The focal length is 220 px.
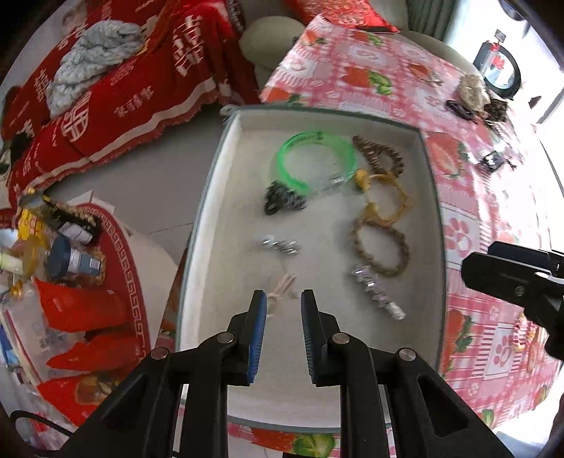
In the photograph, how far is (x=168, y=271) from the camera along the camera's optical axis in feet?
1.88

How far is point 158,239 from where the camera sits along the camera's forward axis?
78.8 cm

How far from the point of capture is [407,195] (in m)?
0.19

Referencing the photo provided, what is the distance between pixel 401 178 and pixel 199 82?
33.94 inches

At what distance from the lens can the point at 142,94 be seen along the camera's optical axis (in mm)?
614

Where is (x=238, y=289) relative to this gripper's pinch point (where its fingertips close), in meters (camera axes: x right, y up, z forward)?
(-0.038, -0.006, 0.048)

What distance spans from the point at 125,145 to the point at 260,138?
3.462 ft

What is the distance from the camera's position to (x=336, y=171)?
0.20m

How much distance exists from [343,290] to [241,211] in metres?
0.12

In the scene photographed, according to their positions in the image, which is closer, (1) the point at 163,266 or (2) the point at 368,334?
(2) the point at 368,334

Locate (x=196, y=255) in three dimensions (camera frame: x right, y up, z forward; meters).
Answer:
(-0.070, -0.012, 0.163)

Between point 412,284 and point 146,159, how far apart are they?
46.76 inches

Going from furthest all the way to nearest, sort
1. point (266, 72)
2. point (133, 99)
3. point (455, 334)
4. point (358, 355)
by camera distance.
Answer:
1. point (133, 99)
2. point (266, 72)
3. point (455, 334)
4. point (358, 355)

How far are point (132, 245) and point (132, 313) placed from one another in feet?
0.54

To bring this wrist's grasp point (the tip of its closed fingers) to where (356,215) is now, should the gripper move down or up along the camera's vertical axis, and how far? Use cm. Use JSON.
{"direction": "up", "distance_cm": 5.8}

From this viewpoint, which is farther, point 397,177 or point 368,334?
point 397,177

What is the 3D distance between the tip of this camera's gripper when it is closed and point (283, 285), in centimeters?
4.6

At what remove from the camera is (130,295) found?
1.259 feet

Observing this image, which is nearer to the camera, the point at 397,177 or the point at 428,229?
the point at 428,229

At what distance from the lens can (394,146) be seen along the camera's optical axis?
208 millimetres

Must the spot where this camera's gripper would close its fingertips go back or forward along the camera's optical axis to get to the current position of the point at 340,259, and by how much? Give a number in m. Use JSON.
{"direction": "forward", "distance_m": 0.049}

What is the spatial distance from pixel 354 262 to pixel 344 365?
0.402 feet

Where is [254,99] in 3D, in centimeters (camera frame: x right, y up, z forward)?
(-12.8, 60.9, 78.5)

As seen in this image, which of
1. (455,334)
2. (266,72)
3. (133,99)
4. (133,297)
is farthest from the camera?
(133,99)

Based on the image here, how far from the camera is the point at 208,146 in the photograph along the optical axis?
2.896ft

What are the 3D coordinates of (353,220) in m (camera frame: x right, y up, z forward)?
(0.062, 0.019, 0.189)

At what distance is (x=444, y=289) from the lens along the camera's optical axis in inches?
5.53
